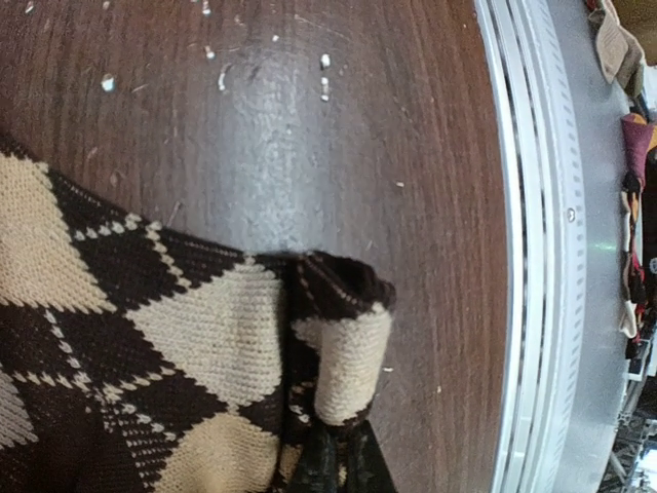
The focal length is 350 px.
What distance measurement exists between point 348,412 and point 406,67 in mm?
120

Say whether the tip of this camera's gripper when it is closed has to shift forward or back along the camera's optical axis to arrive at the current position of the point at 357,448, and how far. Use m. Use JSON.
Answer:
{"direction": "back", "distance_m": 0.018}

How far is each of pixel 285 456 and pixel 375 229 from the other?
0.245 feet

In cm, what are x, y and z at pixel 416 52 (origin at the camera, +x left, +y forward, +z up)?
(-3.2, 12.1, 8.3)

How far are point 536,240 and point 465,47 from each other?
0.114m

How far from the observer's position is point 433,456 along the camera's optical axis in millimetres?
136

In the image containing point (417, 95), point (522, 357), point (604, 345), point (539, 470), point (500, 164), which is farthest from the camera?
point (604, 345)

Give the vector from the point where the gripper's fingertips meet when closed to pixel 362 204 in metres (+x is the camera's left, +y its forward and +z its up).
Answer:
(-0.007, 0.015, 0.069)

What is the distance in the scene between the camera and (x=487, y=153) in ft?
0.487

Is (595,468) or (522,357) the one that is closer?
(522,357)

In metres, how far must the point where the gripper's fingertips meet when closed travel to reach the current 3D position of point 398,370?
0.036

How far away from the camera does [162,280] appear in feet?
0.231

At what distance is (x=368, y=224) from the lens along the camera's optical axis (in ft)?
0.359

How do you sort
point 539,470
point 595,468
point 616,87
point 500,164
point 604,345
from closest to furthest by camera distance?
point 500,164 → point 539,470 → point 604,345 → point 616,87 → point 595,468

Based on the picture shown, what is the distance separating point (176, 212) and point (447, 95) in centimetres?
11.7

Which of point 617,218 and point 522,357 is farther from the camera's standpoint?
point 617,218

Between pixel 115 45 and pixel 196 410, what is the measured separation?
0.308ft

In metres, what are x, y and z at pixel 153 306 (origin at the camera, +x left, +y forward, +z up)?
(0.041, 0.069, -0.011)

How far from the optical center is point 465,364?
0.472 ft

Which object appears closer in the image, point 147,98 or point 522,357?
point 147,98

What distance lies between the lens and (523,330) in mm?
174

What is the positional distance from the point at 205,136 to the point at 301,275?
0.043 meters

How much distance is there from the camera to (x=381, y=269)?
0.113 m

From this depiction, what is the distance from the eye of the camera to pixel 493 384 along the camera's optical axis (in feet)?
0.525

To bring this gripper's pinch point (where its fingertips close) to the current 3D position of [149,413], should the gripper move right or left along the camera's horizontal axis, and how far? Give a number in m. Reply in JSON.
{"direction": "left", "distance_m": 0.045}

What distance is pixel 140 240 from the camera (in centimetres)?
6.8

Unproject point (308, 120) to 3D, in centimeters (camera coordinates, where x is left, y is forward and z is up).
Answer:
(0.9, 9.6, 4.0)
